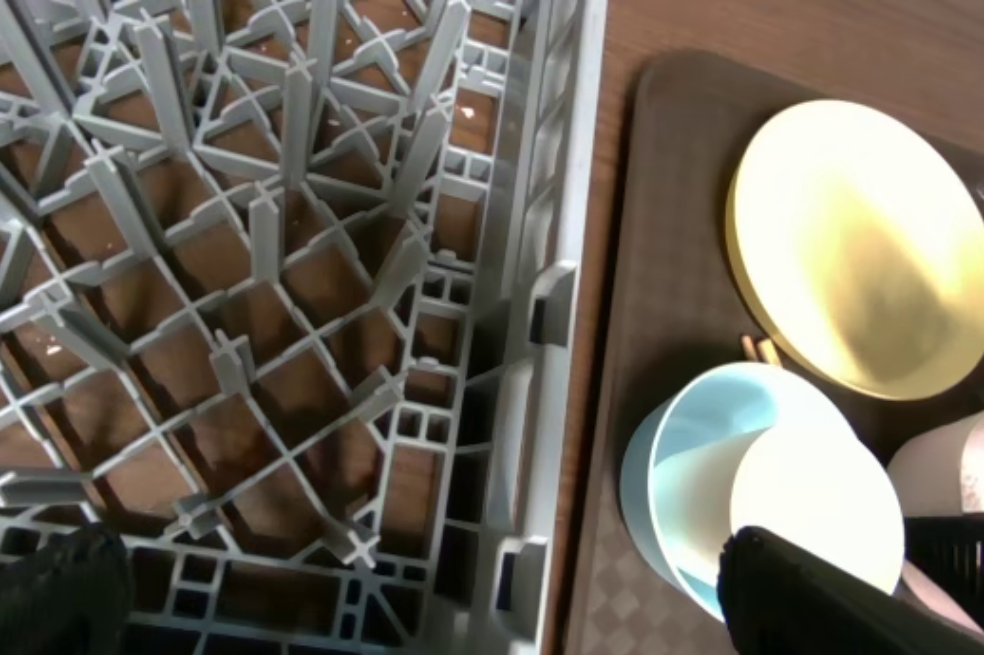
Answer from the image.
the yellow plate at (859, 247) left or right of hand ... Right
closer to fingertips, the dish rack at (192, 272) vs the light blue bowl at (745, 397) ... The dish rack
